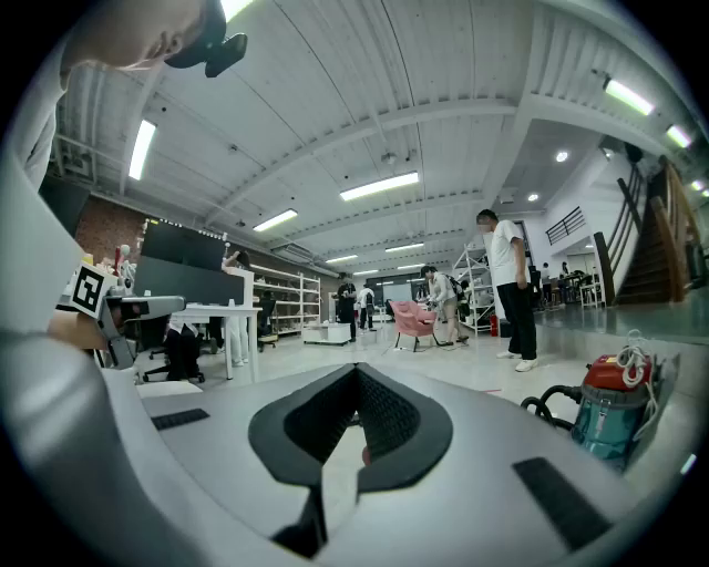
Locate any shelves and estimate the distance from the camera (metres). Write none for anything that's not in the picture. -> (290, 300), 5.11 m
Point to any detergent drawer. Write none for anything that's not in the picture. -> none
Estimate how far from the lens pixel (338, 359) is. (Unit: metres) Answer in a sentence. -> The estimated depth of pixel (338, 359) from the camera is 2.37 m.
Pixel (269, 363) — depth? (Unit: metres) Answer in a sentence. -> The distance between the camera and pixel (269, 363) comes out to 2.07 m.
